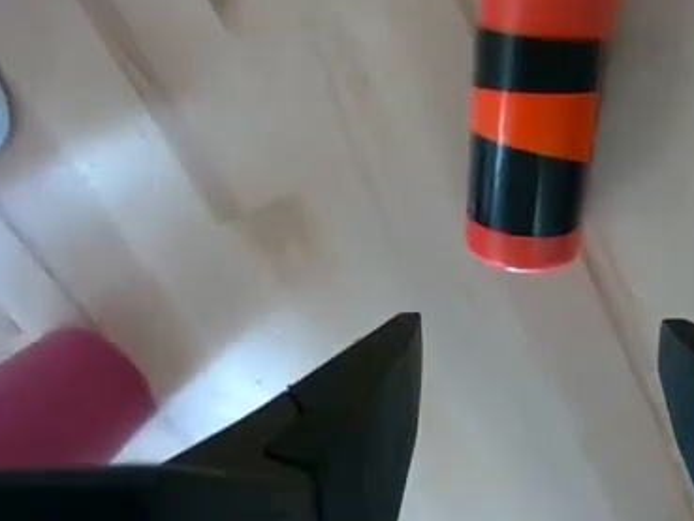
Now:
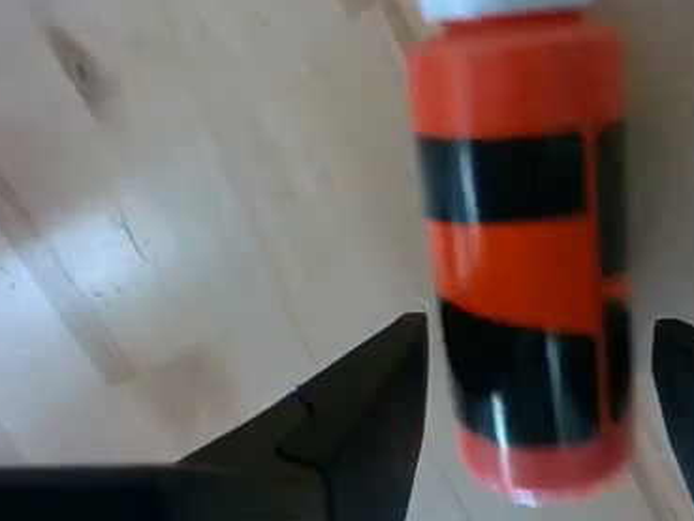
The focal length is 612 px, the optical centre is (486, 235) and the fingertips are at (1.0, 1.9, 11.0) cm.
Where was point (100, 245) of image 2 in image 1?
[219, 115]
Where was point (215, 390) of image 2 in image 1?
[302, 230]
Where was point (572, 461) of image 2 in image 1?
[540, 249]
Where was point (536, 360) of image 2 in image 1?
[530, 182]
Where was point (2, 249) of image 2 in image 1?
[142, 114]
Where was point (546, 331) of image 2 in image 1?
[538, 166]
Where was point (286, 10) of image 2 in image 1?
out of view
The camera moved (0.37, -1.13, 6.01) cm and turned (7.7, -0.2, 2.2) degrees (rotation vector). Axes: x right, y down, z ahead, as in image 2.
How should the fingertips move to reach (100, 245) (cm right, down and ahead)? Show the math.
Match in image 1: (219, 115)
Lens distortion: small
Without the rotation = (219, 115) rotated by (-7.7, 0.2, -2.2) degrees = (223, 209)
Parallax in x = 223 - 100 = 123 px
Pixels from centre = 223 - 486 = -263 px
Depth = (focal length · move right - pixels from centre · move ahead) / parallax = (612 · 0.37 - (-263) · 6.01) / 123 = (226.44 - (-1580.63)) / 123 = 1807.07 / 123 = 14.7 cm
Right of the camera = (x - centre x) · depth / focal length = (100 - 486) · 14.7 / 612 = -9.3 cm
Down from the camera = (y - centre y) · depth / focal length = (245 - 235) · 14.7 / 612 = 0.2 cm
From the fingertips = (right, down, depth) - fingertips = (-9.3, 0.2, 14.7) - (1.0, 1.9, 11.0) = (-10.3, -1.7, 3.7) cm
Would closing now pinch that exact spot? no
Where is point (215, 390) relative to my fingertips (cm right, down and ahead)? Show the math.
Match in image 1: (302, 230)
Lens distortion: small
Without the rotation = (302, 230) rotated by (-7.7, 0.2, -2.2) degrees = (304, 320)
Parallax in x = 304 - 215 = 89 px
Pixels from centre = 304 - 486 = -182 px
Depth = (focal length · move right - pixels from centre · move ahead) / parallax = (612 · 0.37 - (-182) · 6.01) / 89 = (226.44 - (-1093.82)) / 89 = 1320.26 / 89 = 14.8 cm
Right of the camera = (x - centre x) · depth / focal length = (215 - 486) · 14.8 / 612 = -6.6 cm
Down from the camera = (y - centre y) · depth / focal length = (390 - 235) · 14.8 / 612 = 3.7 cm
From the fingertips = (right, down, depth) - fingertips = (-6.6, 3.7, 14.8) - (1.0, 1.9, 11.0) = (-7.6, 1.8, 3.8) cm
Would closing now pinch that exact spot? no
